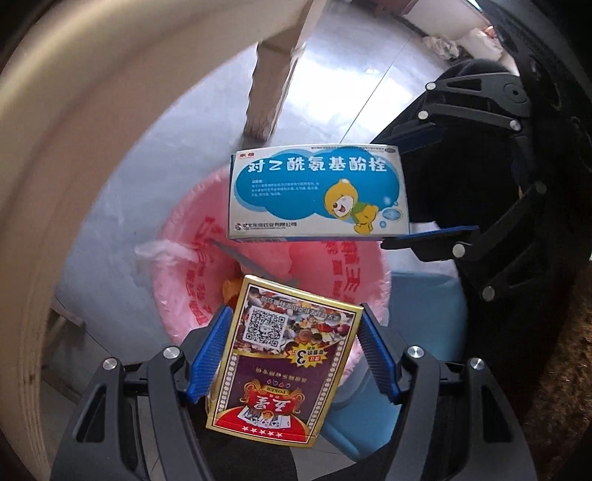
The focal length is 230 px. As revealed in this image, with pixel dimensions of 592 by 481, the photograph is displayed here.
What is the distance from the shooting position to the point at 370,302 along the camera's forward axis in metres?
0.26

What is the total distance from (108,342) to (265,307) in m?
0.52

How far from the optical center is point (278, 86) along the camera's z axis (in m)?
0.35

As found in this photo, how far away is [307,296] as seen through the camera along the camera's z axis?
108 mm

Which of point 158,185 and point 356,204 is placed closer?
point 356,204

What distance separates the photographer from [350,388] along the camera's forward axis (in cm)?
29.8

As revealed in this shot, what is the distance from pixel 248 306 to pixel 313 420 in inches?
2.91

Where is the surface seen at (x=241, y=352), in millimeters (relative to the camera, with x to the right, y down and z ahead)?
(-25, 49, 100)

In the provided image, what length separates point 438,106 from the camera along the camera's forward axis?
0.09 m

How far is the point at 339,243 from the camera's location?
12.62 inches

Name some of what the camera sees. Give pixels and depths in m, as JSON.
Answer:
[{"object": "pink-lined bin", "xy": [184, 259], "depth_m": 0.226}, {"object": "playing-card box", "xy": [281, 366], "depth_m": 0.101}]

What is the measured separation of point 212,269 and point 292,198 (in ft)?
0.82

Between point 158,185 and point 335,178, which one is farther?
point 158,185

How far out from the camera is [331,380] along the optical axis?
10.3 cm

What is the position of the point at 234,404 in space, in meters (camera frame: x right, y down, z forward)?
(-0.031, 0.080, 0.095)

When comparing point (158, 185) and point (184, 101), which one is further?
point (184, 101)

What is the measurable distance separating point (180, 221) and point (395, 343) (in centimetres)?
21.1

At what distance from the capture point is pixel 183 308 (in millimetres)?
217
